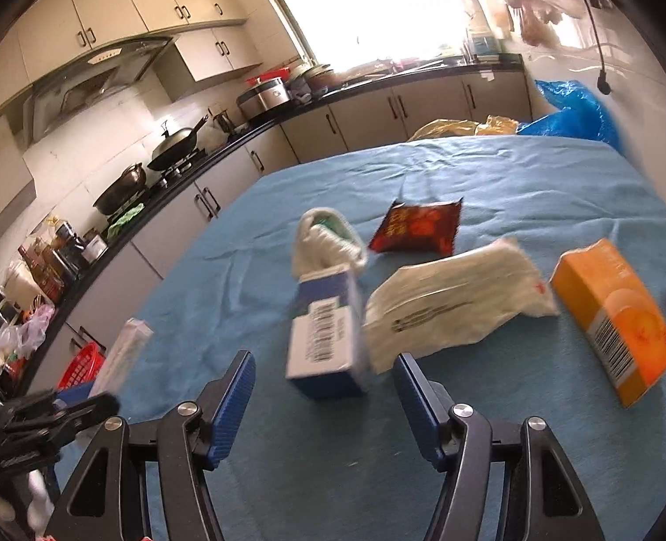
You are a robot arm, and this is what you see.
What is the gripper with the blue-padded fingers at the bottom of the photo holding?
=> Nothing
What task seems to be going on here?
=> A gripper appears to be about to pick up one of the items on a cloth-covered table.
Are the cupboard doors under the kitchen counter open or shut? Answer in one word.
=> Shut
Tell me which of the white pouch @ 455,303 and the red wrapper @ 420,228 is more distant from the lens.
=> The red wrapper
